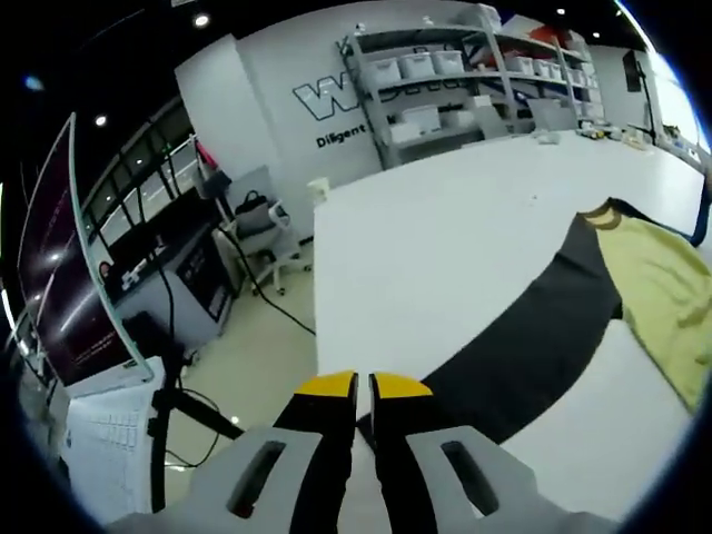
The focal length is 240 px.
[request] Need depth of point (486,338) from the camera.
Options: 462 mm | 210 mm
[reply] 210 mm
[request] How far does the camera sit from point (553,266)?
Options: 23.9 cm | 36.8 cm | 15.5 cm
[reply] 23.9 cm
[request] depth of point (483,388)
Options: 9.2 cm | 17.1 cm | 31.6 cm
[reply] 17.1 cm
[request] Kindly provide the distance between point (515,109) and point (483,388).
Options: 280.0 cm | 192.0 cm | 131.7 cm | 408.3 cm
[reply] 280.0 cm
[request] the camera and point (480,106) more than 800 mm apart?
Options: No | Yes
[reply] Yes
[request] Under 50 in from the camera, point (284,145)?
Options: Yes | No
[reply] No
